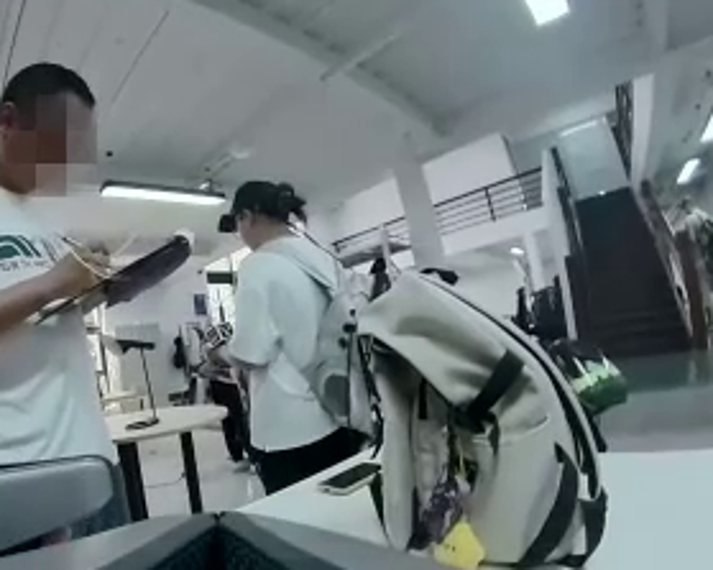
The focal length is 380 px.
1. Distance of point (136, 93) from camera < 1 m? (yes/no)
no
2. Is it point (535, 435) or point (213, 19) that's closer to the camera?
point (535, 435)
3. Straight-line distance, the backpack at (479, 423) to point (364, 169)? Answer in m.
3.97 m
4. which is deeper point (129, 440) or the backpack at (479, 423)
point (129, 440)
